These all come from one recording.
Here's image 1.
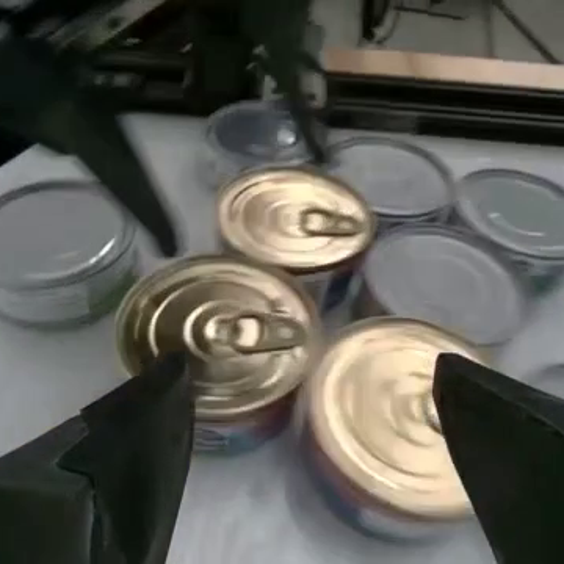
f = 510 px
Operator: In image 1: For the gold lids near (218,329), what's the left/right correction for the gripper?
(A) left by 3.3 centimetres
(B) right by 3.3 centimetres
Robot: (A)
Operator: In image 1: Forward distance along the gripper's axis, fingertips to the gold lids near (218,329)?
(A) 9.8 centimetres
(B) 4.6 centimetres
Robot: (A)
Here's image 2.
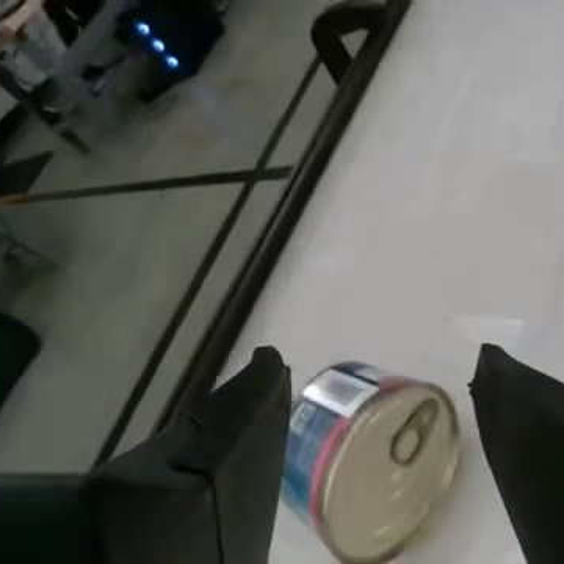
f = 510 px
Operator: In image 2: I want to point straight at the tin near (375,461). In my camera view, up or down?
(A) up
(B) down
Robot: (B)
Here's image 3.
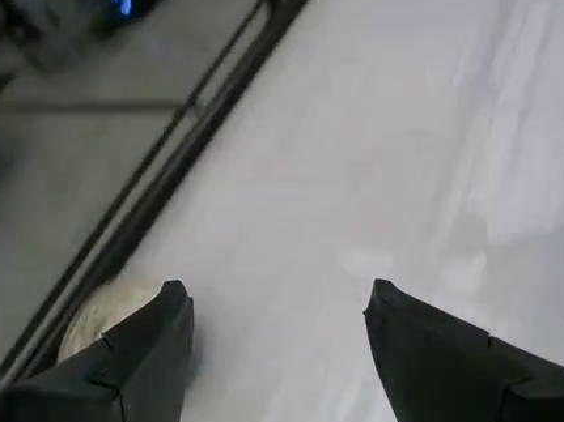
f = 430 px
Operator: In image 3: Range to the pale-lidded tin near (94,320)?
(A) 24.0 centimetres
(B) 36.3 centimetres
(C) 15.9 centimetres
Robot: (B)
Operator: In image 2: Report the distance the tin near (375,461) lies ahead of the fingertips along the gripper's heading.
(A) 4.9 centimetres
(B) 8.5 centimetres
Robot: (B)
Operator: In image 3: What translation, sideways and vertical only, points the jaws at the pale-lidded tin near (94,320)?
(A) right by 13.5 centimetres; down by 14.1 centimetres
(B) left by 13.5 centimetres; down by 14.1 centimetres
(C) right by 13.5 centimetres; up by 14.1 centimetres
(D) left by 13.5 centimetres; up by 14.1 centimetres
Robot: (B)
